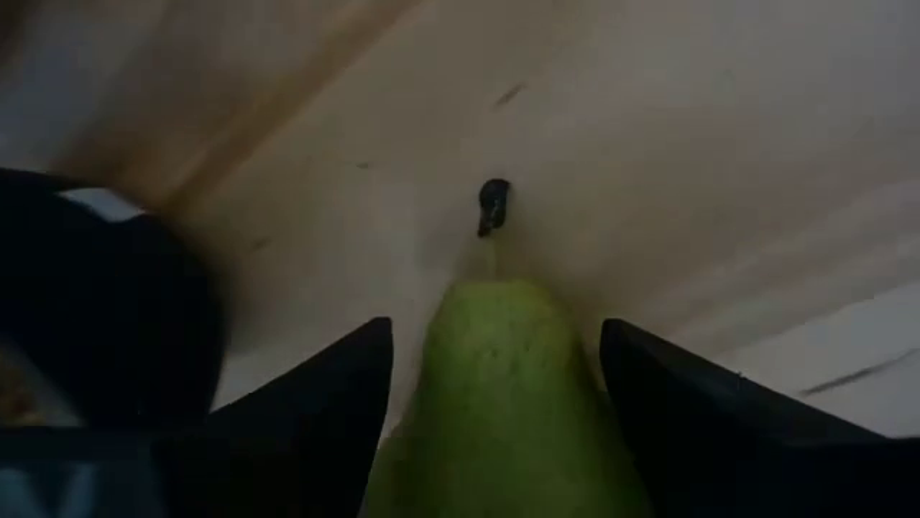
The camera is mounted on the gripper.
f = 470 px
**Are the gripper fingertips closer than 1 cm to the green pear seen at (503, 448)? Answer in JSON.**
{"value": false}

